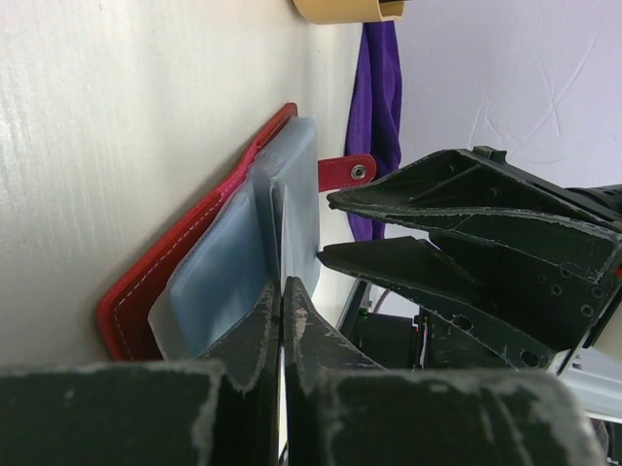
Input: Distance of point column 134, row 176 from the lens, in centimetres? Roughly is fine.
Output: 11 centimetres
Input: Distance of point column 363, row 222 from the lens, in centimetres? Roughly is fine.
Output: 46 centimetres
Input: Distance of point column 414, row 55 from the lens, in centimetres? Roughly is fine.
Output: 64 centimetres
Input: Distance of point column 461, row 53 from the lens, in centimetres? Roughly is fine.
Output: 62 centimetres
